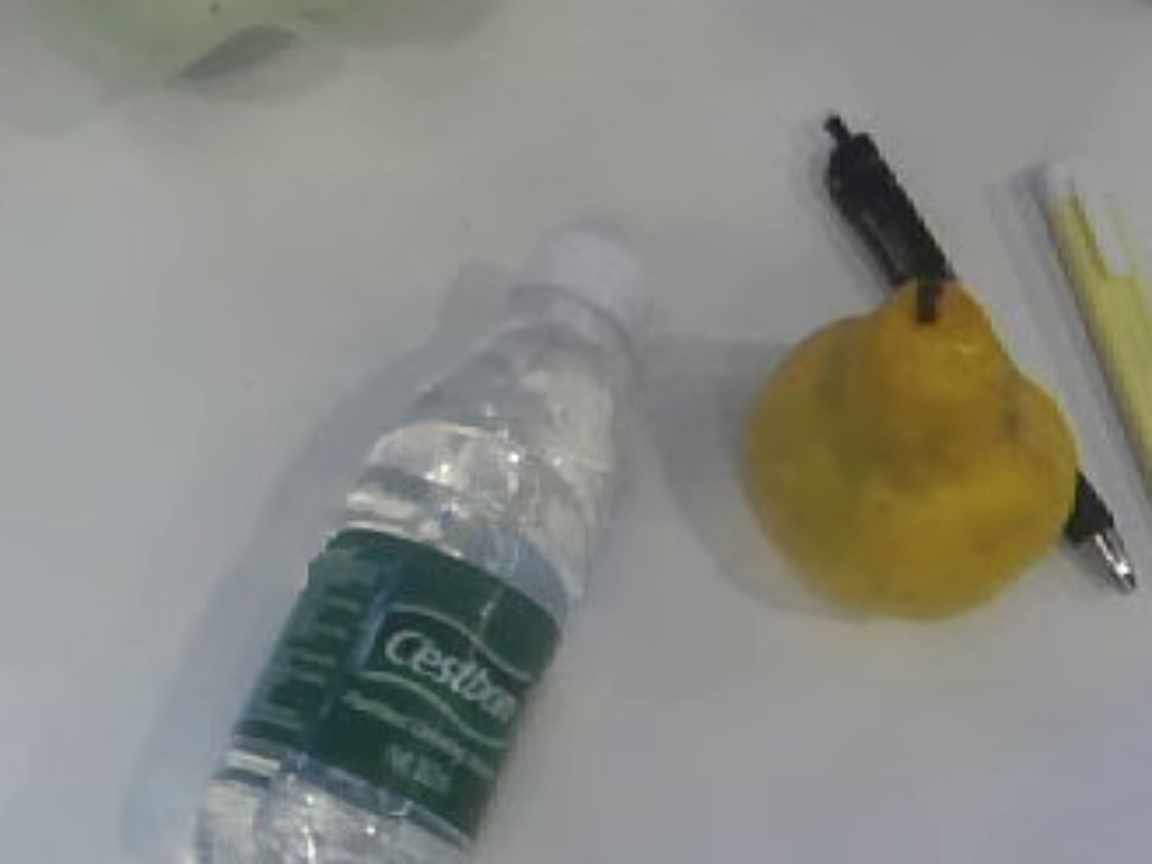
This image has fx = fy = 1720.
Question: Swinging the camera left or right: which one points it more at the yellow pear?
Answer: Right.

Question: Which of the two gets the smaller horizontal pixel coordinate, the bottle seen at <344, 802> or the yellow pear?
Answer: The bottle.

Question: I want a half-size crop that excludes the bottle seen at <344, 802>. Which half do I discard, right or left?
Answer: Left.

